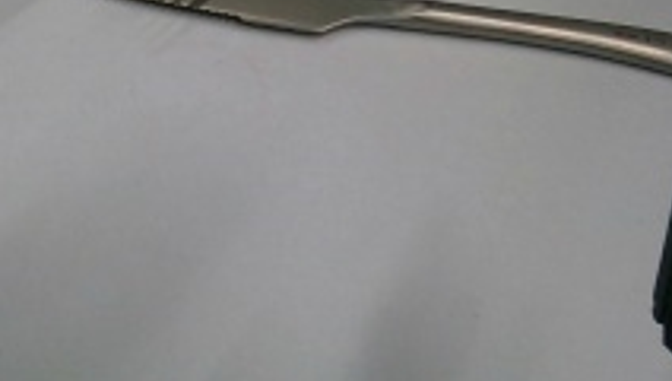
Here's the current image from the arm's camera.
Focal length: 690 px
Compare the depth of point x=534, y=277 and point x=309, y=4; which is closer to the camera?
Point x=534, y=277

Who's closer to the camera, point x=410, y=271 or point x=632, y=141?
Point x=410, y=271

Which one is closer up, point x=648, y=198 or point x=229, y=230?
Point x=229, y=230

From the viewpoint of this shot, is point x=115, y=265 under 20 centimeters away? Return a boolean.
True

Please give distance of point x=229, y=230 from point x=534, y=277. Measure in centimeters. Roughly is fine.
8 centimeters

